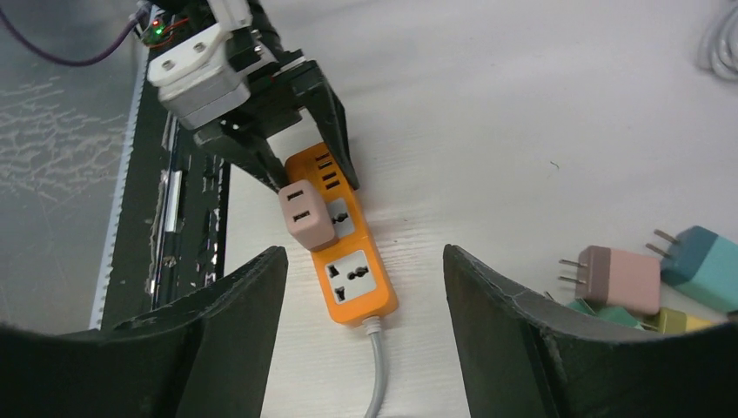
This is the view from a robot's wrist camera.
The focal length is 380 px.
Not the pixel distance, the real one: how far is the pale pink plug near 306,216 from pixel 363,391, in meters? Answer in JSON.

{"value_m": 0.140}

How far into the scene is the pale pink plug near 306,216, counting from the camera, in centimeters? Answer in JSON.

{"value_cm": 26.6}

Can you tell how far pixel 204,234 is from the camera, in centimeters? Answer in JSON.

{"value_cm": 36.5}

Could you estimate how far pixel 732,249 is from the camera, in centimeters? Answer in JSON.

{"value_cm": 24.9}

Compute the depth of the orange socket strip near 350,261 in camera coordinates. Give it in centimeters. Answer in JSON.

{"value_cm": 29.4}

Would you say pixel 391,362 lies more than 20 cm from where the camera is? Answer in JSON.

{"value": true}

